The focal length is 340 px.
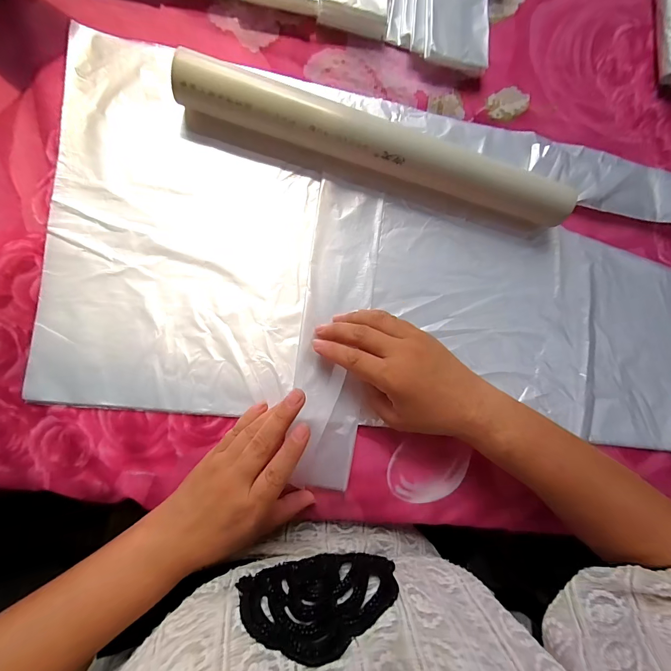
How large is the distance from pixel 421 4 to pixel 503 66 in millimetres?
102

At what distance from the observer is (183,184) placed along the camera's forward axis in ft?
0.952

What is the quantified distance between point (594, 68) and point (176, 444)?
22.40 inches

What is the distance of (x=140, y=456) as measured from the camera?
0.278 metres

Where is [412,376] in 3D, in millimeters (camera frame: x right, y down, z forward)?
(57, 30, 250)

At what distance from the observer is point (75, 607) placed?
0.689 ft

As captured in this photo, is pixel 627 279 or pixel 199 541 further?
pixel 627 279

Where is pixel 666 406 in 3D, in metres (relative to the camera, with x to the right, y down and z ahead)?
(0.344, 0.074, 0.353)

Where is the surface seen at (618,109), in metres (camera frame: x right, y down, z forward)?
(0.308, -0.246, 0.369)

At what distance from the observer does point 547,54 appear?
360 mm

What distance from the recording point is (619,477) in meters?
0.258

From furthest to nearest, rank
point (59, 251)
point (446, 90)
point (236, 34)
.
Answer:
1. point (446, 90)
2. point (236, 34)
3. point (59, 251)

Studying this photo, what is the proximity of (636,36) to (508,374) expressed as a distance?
40.8 centimetres

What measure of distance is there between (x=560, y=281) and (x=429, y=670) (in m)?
0.334

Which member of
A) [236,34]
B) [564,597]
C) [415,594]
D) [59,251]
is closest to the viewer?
[415,594]

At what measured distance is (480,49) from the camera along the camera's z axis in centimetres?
32.7

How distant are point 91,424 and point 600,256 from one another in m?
0.497

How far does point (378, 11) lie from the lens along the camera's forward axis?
1.010 feet

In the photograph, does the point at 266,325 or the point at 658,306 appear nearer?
the point at 266,325

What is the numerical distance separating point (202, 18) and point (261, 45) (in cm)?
5.3

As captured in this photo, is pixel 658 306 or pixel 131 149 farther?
pixel 658 306

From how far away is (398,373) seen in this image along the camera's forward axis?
250 millimetres

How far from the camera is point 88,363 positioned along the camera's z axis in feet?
0.883
